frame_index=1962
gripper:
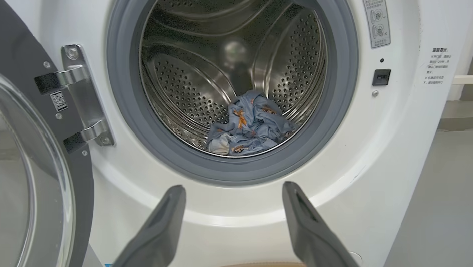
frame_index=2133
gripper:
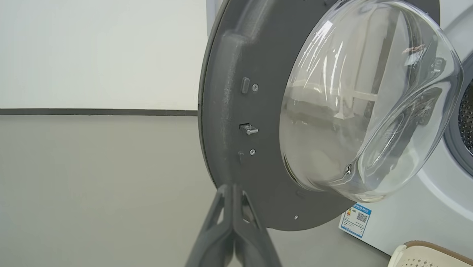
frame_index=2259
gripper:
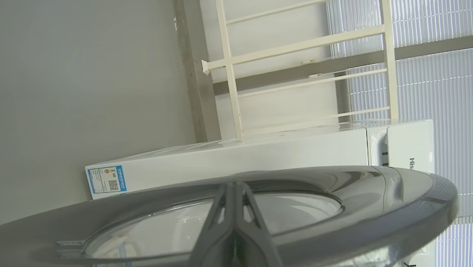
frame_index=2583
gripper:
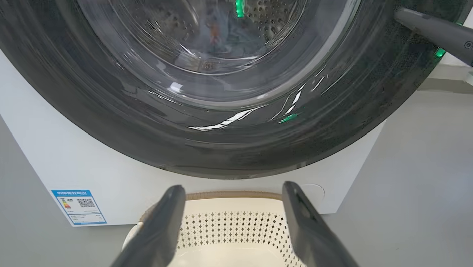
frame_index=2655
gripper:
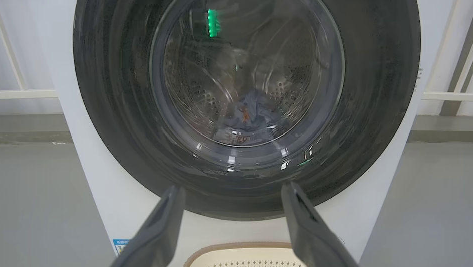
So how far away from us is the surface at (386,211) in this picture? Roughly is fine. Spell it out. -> Seven hundred thirty-five millimetres.
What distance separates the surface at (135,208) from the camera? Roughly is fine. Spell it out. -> Four hundred sixty-six millimetres.
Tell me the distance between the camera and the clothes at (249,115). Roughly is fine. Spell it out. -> Four hundred thirty millimetres.
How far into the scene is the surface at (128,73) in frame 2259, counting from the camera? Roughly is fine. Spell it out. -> Eight hundred twenty-five millimetres.
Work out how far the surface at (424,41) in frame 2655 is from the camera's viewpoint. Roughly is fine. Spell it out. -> Three hundred forty-eight millimetres.
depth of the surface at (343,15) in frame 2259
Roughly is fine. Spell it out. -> One thousand one hundred seventy-six millimetres.
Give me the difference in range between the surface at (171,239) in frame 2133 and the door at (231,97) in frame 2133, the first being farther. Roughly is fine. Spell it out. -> Four hundred forty-nine millimetres.
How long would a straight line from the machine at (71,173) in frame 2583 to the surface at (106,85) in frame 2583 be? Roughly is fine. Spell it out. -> One hundred ninety-five millimetres.
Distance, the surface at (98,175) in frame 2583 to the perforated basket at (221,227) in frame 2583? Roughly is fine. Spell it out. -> Two hundred forty millimetres.
